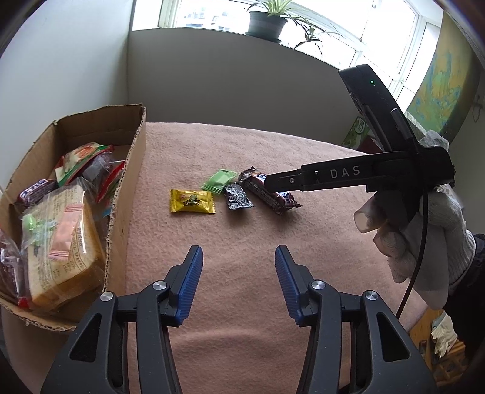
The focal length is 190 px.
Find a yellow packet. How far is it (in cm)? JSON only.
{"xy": [182, 200], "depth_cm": 18.8}
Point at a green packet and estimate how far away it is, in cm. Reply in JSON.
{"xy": [223, 177], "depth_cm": 22.5}
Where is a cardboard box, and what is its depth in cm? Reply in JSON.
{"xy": [118, 126], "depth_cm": 21.0}
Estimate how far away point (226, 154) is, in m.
0.27
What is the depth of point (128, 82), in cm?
50.5
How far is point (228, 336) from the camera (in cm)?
11.8
